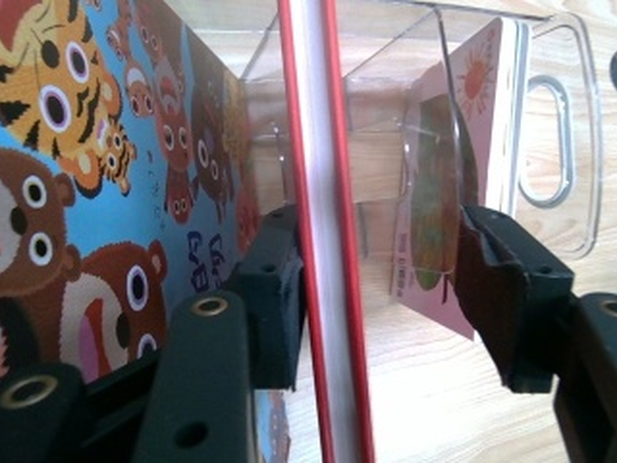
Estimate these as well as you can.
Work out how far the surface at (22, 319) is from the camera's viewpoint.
roughly 0.071 metres
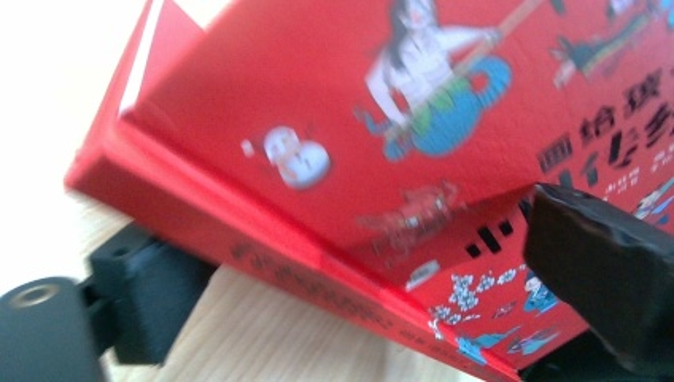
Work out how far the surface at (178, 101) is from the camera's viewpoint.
roughly 0.067 metres
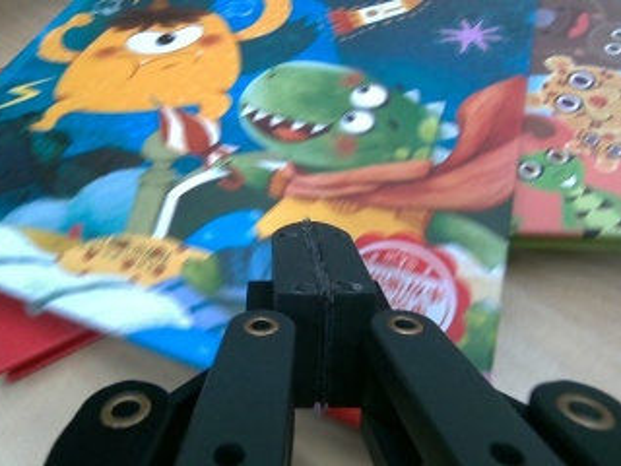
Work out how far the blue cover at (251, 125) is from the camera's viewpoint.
roughly 0.148 metres
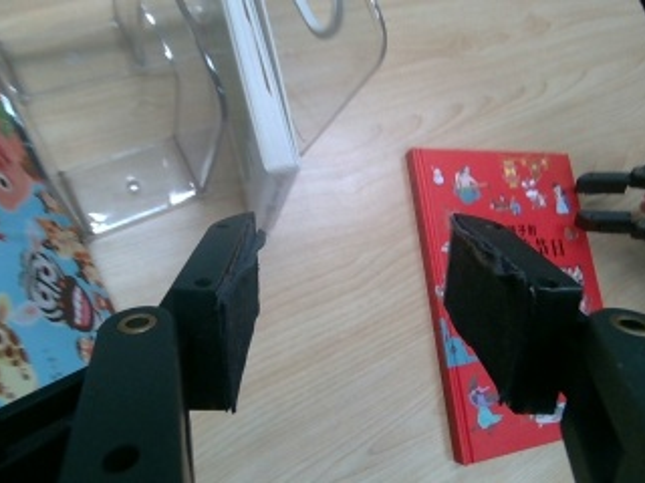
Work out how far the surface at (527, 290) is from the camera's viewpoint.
roughly 0.076 metres
